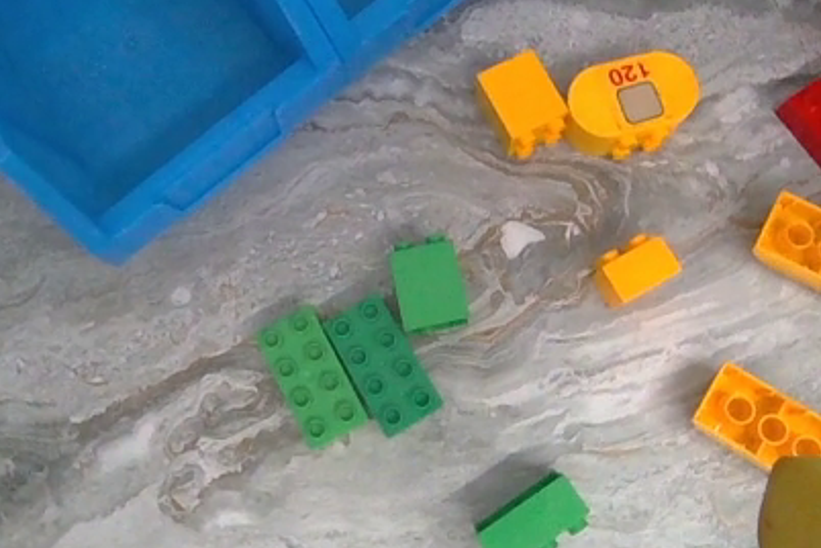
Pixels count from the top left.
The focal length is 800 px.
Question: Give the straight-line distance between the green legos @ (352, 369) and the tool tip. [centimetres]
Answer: 29.9

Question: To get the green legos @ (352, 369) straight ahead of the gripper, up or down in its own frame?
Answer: down

